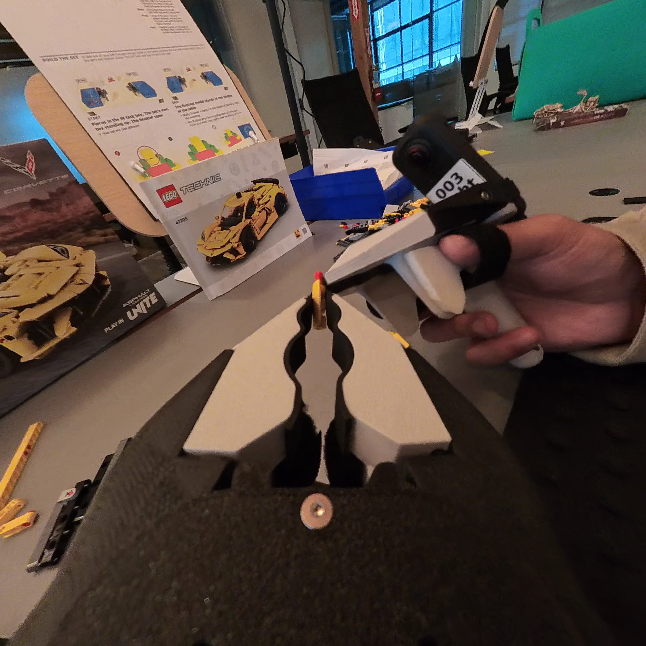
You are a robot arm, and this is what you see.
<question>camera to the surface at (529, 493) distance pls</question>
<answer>2.2 in</answer>
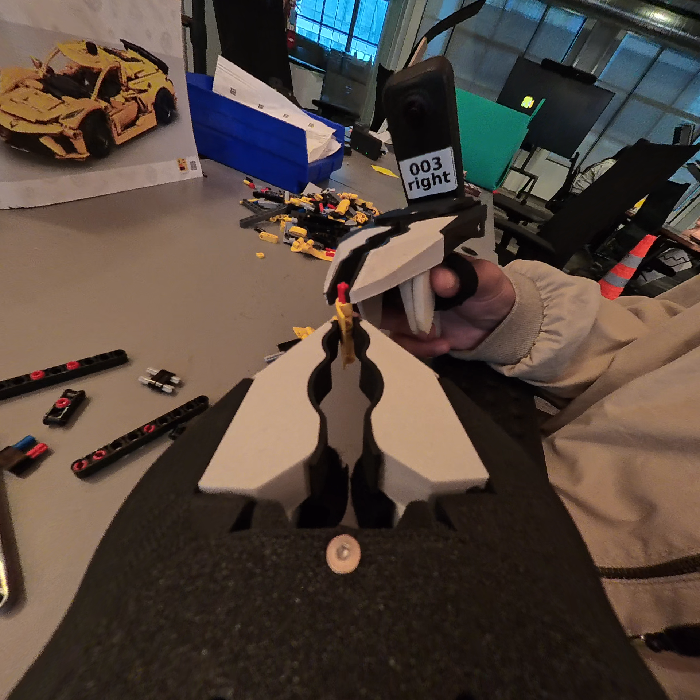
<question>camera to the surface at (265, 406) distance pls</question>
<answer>3.3 in</answer>
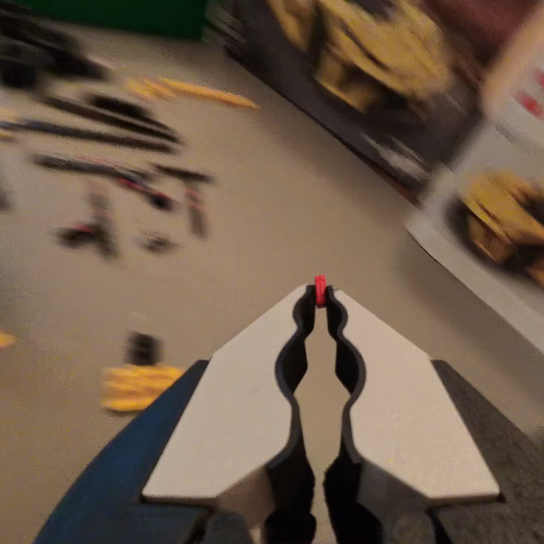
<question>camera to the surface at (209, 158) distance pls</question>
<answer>15.7 in</answer>
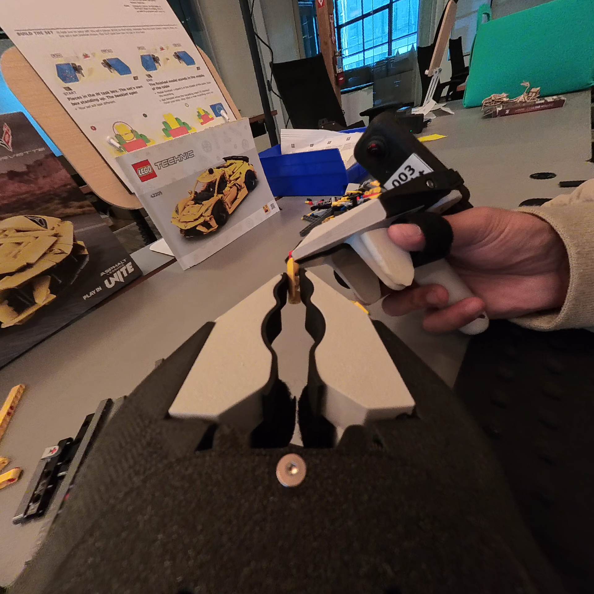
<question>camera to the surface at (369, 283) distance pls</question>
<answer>7.4 in</answer>
